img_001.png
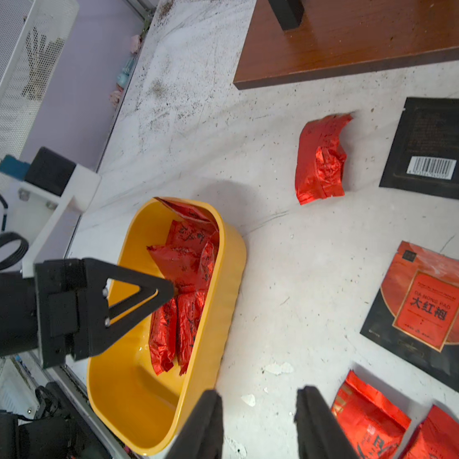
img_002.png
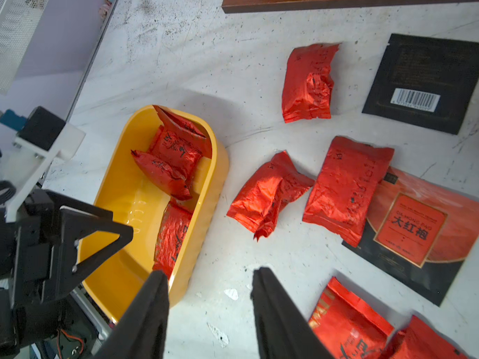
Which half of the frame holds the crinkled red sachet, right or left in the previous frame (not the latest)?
right
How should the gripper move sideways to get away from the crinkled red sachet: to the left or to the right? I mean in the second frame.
left
